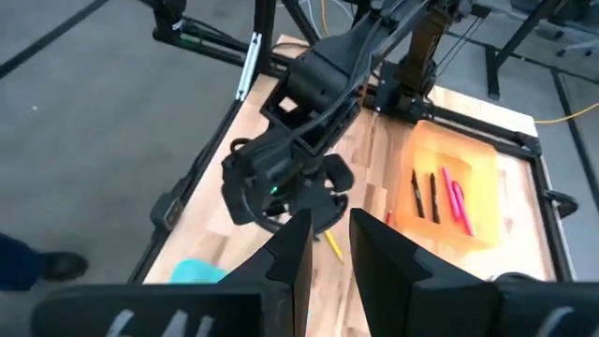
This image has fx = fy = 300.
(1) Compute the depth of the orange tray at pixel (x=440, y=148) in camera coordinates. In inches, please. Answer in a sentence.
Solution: The distance between the lens and the orange tray at pixel (x=440, y=148) is 29.0 in.
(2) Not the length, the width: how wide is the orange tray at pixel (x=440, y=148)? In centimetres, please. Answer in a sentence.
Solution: The real width of the orange tray at pixel (x=440, y=148) is roughly 20.8 cm.
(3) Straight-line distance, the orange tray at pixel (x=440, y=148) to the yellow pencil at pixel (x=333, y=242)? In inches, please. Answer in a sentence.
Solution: The distance from the orange tray at pixel (x=440, y=148) to the yellow pencil at pixel (x=333, y=242) is 14.9 in.
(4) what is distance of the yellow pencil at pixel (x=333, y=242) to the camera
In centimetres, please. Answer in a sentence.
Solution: From where the picture was taken, the yellow pencil at pixel (x=333, y=242) is about 55.9 cm away.
